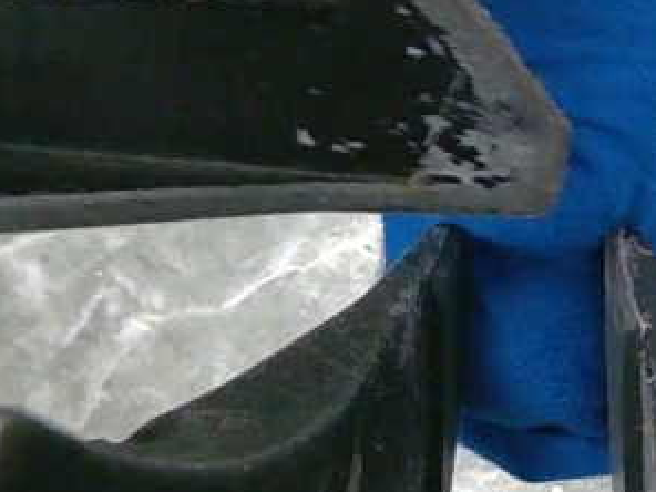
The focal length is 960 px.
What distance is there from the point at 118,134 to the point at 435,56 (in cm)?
3.4

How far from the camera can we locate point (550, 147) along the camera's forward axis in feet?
0.360

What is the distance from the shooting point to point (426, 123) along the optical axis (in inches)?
4.24

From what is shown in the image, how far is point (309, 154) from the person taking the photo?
11.0 centimetres

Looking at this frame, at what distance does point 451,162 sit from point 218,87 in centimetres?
2.6

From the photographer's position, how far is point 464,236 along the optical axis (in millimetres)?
141

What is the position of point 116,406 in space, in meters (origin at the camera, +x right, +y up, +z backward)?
(-0.046, -0.036, -0.245)

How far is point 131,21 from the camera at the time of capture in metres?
0.103

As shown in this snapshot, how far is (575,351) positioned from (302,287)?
0.284ft

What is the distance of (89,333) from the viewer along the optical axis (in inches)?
9.80

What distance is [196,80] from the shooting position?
10.6 centimetres

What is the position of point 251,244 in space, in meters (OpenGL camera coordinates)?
(-0.015, 0.001, -0.220)

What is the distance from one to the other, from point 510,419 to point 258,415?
0.064 meters

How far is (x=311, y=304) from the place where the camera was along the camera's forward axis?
0.694 feet

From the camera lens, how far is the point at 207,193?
107mm

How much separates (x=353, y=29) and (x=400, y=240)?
61 mm

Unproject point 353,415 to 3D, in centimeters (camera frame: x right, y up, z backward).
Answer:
(0.3, -1.4, -8.3)
